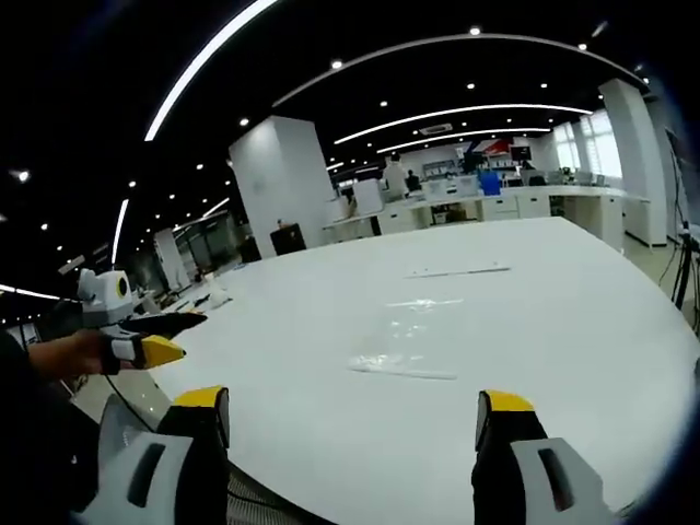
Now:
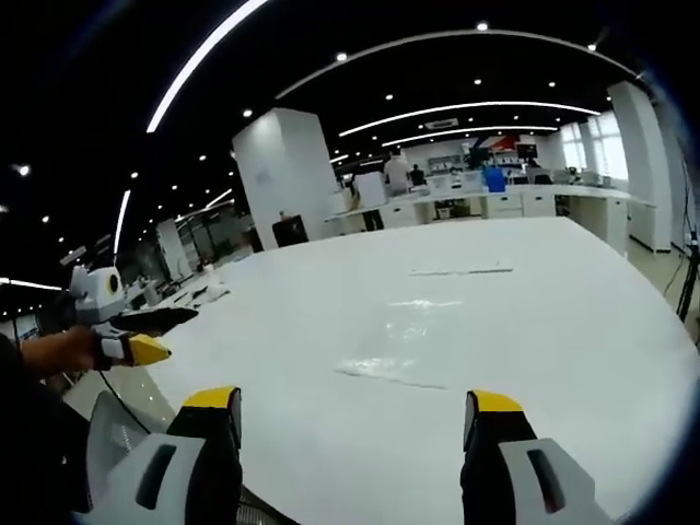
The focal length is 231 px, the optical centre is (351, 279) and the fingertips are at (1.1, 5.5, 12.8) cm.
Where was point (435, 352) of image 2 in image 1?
[439, 348]
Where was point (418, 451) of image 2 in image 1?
[429, 441]
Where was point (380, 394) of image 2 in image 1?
[387, 388]
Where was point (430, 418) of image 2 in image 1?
[439, 409]
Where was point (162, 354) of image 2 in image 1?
[176, 354]
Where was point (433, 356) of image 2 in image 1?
[437, 351]
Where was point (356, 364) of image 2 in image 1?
[363, 361]
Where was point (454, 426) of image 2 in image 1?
[464, 420]
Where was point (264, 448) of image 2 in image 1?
[271, 444]
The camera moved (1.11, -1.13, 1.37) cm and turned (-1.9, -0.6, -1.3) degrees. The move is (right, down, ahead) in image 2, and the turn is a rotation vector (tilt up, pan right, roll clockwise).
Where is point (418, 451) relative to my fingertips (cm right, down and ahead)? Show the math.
In image 1: (429, 441)
Lens distortion: too large to triangulate
Estimated depth ≈ 18.7 cm
Right of the camera ≈ 7.1 cm
Down from the camera ≈ 18.2 cm
Offset = (right, down, depth) - fingertips = (7.1, 18.2, 18.7) - (1.1, 5.5, 12.8) = (6.0, 12.7, 5.9) cm
Between the fingers? no
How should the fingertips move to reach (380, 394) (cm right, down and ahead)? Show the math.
In image 1: (387, 388)
Lens distortion: too large to triangulate
Estimated depth ≈ 28.0 cm
Right of the camera ≈ 3.9 cm
Down from the camera ≈ 15.4 cm
Offset = (right, down, depth) - fingertips = (3.9, 15.4, 28.0) - (1.1, 5.5, 12.8) = (2.8, 9.9, 15.2) cm
Between the fingers? no
